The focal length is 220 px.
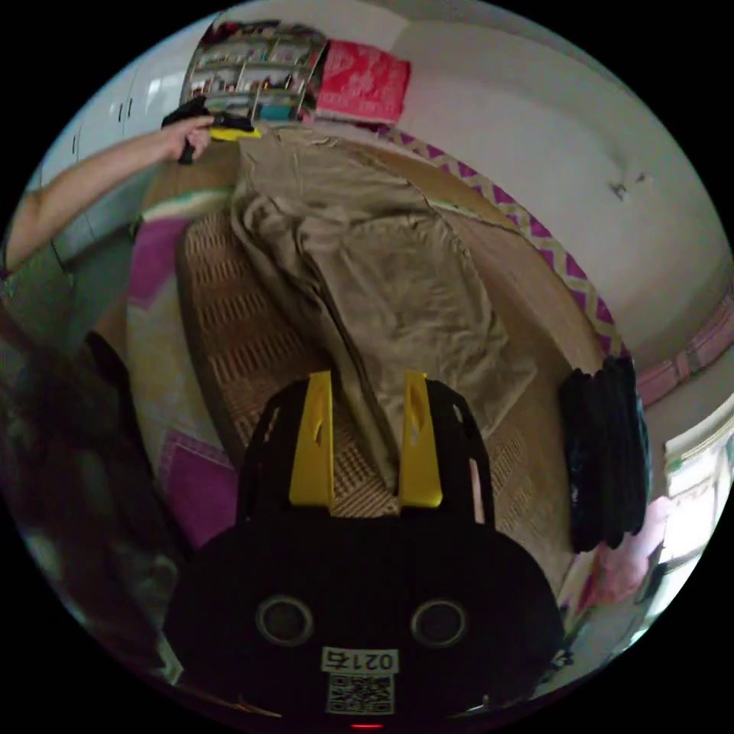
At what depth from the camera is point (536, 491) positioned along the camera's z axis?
0.211 meters

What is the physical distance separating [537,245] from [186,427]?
194.9cm

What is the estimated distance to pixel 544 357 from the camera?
35.2 centimetres

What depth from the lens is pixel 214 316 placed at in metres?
0.170

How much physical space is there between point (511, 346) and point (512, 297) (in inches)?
7.54

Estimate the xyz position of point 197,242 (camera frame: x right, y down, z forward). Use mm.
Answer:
(-212, -161, 190)

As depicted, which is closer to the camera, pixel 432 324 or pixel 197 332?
pixel 197 332

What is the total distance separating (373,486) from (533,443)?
23.8 centimetres

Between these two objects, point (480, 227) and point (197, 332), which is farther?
point (480, 227)

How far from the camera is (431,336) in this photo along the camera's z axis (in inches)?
9.22

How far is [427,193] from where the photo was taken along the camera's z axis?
560mm

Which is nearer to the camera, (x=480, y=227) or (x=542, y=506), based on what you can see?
(x=542, y=506)

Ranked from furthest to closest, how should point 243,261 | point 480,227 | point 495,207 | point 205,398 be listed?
point 495,207, point 480,227, point 243,261, point 205,398

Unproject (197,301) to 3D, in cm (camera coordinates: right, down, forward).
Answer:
(-16.9, -7.0, 16.9)

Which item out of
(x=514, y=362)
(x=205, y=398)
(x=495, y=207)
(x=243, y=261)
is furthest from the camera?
(x=495, y=207)

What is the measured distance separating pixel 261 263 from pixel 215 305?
0.227 feet

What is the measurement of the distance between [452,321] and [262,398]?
0.231 m

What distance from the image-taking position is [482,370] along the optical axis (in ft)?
0.814

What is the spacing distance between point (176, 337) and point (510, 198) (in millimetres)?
2032

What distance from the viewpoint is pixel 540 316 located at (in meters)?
0.448

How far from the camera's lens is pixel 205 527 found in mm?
108

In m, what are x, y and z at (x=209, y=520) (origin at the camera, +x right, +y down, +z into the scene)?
(-0.118, 0.108, 0.112)

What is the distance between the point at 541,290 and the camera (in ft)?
1.886
